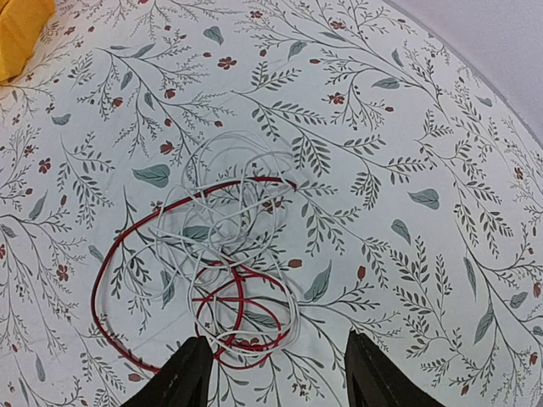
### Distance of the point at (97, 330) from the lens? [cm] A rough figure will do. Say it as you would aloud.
eighteen centimetres

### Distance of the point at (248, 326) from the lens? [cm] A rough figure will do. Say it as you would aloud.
nineteen centimetres

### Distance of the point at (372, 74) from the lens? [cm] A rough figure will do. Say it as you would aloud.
twenty-five centimetres

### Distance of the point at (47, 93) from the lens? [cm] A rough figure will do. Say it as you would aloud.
twenty-four centimetres

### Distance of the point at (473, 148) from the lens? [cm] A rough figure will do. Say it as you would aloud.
twenty-four centimetres

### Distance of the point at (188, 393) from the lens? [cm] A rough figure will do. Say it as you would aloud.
seven centimetres

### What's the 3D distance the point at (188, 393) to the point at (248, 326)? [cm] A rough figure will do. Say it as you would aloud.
twelve centimetres

